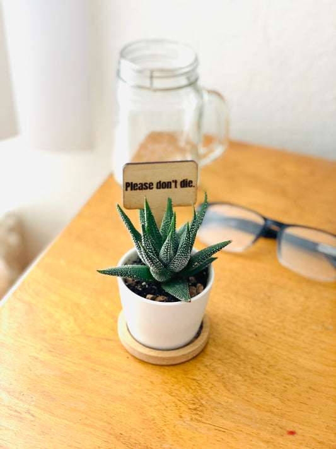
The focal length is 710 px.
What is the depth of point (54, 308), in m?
0.525
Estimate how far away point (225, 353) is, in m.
0.503
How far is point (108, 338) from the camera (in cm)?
50.6
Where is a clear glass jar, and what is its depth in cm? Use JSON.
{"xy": [165, 107], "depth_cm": 63.0}
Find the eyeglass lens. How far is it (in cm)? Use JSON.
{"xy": [231, 226], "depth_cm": 62.8}
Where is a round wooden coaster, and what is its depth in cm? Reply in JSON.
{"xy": [163, 354], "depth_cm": 48.7}
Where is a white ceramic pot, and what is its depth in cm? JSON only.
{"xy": [162, 314], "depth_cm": 46.2}
